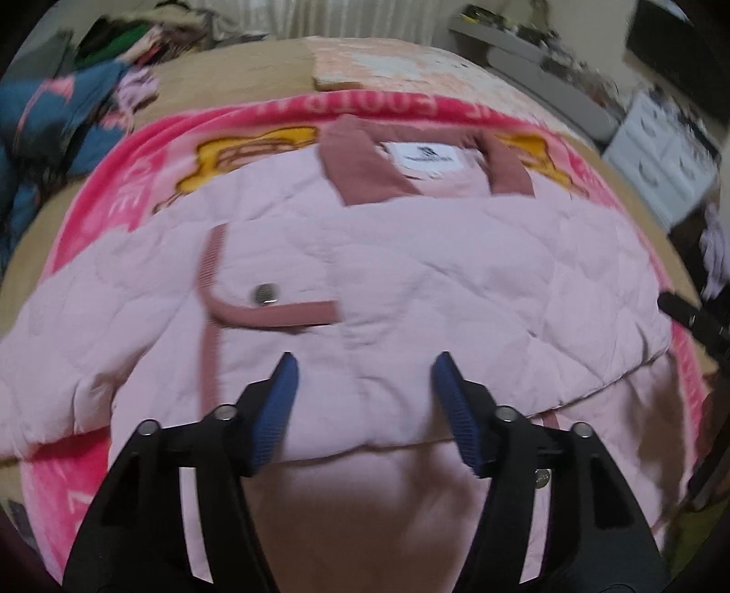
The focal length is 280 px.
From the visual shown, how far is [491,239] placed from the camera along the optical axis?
7.01 inches

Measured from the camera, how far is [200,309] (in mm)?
160

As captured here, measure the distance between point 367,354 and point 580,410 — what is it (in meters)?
0.166

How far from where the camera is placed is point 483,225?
0.608 feet

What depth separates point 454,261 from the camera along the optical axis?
0.541 ft

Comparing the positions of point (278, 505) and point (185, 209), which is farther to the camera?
point (185, 209)

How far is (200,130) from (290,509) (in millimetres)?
437

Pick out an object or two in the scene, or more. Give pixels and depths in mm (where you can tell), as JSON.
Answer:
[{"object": "pink cartoon blanket", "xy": [114, 183]}, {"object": "pink quilted jacket", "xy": [411, 256], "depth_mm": 165}, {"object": "bed", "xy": [219, 87], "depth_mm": 482}]

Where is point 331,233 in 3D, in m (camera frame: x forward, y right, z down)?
(0.177, -0.021, -0.036)

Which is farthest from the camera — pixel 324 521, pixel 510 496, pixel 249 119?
pixel 249 119

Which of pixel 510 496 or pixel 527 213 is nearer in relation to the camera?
pixel 510 496

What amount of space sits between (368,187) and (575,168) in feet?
1.508

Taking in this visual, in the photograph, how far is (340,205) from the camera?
0.719ft

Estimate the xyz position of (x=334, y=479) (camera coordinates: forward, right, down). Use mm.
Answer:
(121, -15, 98)

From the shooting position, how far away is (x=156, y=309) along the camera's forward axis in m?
0.151

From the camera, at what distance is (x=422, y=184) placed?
10.23 inches

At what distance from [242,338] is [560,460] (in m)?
0.149

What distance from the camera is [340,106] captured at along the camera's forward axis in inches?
13.32
